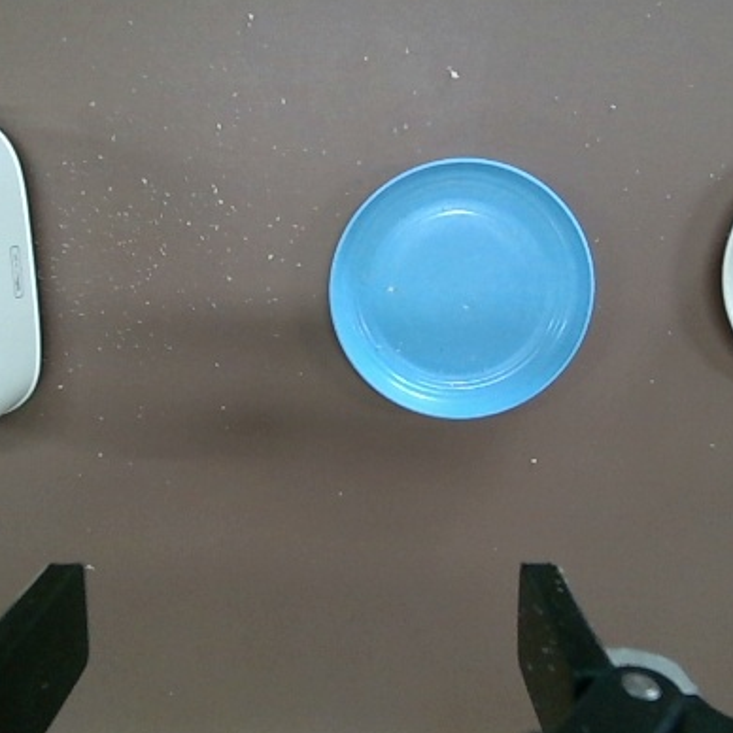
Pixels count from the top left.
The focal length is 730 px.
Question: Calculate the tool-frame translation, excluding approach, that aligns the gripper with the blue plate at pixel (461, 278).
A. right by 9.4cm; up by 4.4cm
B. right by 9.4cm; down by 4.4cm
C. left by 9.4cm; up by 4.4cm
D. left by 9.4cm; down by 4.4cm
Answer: A

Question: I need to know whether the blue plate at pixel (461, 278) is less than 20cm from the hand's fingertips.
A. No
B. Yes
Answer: A

